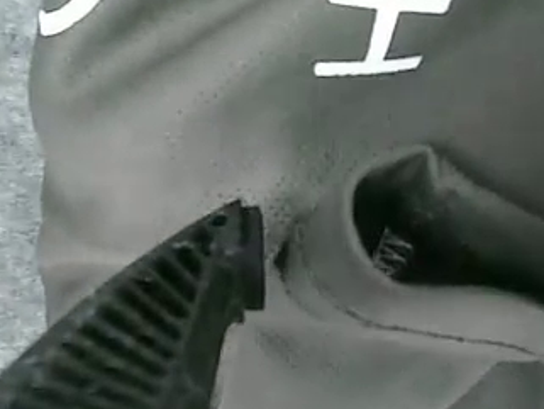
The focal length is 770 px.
| depth at the surface at (x=38, y=369) | 9.6 centimetres |
| depth at the surface at (x=156, y=258) | 11.6 centimetres |
| depth at the surface at (x=131, y=336) | 10.2 centimetres |
| depth at the surface at (x=119, y=328) | 10.3 centimetres |
| depth at the surface at (x=382, y=67) | 12.4 centimetres |
| depth at the surface at (x=190, y=350) | 10.4 centimetres |
| the surface at (x=400, y=34) depth | 12.2 centimetres |
| the surface at (x=131, y=336) → the surface at (x=190, y=350) length | 0.8 centimetres |
